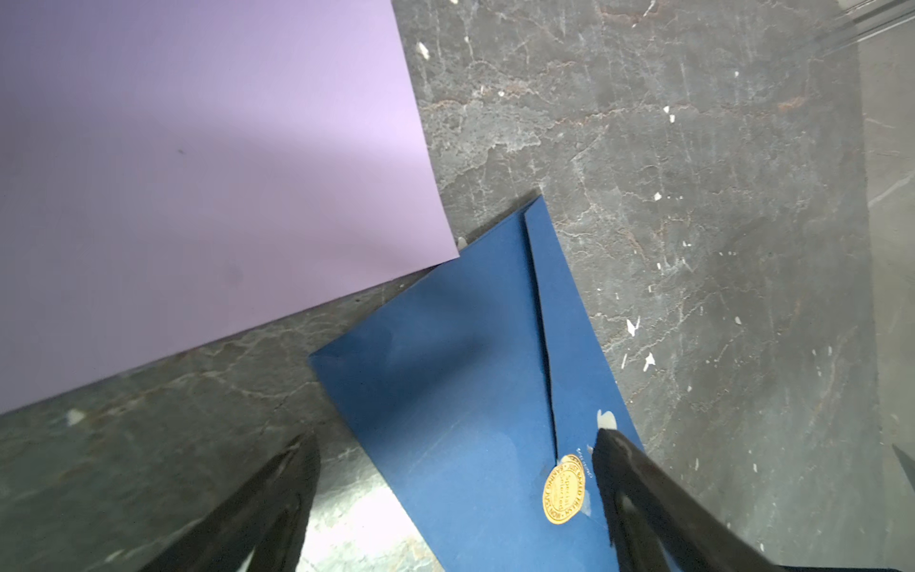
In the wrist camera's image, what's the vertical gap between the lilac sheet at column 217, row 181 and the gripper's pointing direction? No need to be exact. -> up: 0.07 m
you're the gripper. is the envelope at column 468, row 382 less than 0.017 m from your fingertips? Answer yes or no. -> no
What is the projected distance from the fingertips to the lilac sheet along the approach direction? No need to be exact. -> 0.03 m
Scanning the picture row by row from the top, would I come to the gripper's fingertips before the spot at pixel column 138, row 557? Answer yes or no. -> yes
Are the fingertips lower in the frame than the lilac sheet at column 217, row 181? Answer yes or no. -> yes
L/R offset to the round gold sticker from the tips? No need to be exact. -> right: 0.05 m
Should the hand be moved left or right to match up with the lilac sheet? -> left
